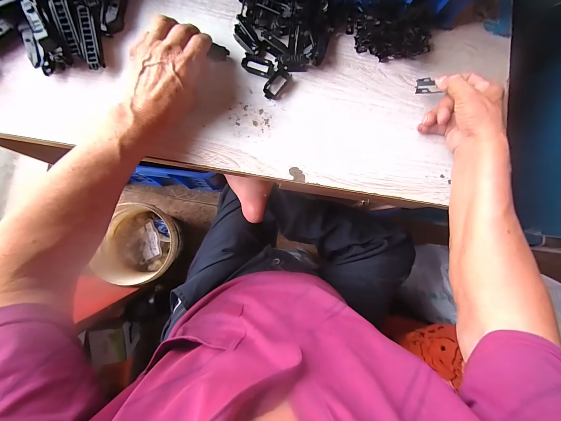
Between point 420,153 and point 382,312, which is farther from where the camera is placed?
point 382,312

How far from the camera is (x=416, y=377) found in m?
0.238

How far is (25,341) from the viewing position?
7.83 inches

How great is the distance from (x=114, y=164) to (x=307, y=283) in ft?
0.987

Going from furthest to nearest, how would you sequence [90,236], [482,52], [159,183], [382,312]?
[159,183], [382,312], [482,52], [90,236]

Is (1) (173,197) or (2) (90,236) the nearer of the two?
(2) (90,236)

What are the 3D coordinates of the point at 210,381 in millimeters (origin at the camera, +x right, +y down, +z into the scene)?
(-59, 143, 216)

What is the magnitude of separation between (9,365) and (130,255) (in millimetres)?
918

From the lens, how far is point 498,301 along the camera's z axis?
286 mm

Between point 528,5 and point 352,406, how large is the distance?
2.876 ft

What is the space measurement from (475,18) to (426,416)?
0.595 meters

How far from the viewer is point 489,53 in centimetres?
44.1

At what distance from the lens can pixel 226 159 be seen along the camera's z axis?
0.369m

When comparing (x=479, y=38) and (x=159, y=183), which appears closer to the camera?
(x=479, y=38)

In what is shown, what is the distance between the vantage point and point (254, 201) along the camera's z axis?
54.2 cm

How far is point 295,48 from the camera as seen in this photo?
376 mm

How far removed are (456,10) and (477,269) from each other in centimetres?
42.2

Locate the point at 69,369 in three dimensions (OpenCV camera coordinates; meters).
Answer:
(-0.176, 0.133, 0.214)

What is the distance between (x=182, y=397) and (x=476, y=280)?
333mm

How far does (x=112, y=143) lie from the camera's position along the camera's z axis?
0.952 ft

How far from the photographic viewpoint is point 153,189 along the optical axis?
1064mm

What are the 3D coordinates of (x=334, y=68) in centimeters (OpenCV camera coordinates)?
(8.4, -22.1, 40.0)

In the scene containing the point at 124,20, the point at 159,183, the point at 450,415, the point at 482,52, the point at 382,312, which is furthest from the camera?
the point at 159,183
